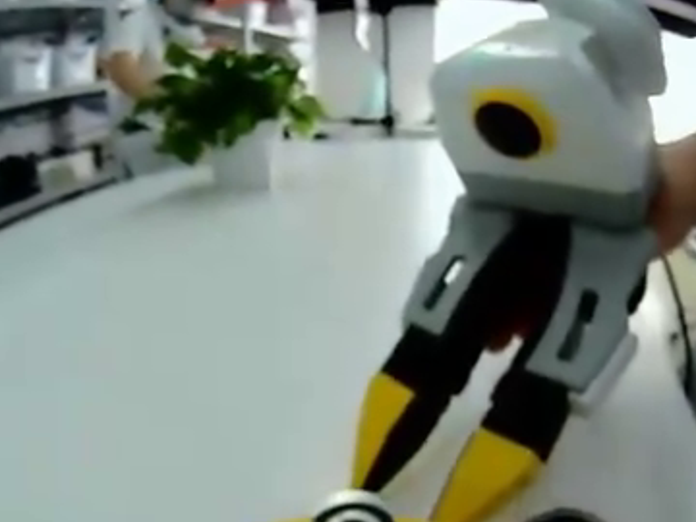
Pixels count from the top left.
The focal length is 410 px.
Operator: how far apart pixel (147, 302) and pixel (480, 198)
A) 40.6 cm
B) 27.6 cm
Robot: B
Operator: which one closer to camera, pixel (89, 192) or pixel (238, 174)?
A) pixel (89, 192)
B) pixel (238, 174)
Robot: B
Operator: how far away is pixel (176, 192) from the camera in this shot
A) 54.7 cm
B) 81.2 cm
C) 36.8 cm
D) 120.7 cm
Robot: B
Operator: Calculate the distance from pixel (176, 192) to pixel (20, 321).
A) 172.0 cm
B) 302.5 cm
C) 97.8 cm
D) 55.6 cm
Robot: D
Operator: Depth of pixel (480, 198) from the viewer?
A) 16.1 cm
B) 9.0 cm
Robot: A
